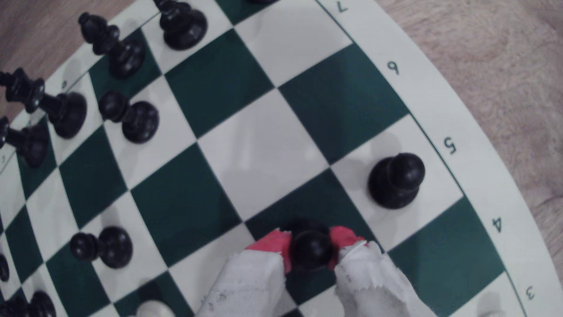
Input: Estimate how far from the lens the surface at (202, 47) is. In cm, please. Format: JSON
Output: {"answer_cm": 14.7}
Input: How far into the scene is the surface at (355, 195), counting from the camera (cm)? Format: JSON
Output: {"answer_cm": 12.8}
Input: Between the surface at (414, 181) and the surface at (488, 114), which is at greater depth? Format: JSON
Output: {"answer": "surface at (488, 114)"}
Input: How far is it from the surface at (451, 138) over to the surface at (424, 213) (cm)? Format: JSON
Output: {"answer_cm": 3.1}
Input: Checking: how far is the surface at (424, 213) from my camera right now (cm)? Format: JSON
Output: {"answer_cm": 12.4}
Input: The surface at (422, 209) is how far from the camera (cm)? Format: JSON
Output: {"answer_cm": 12.4}
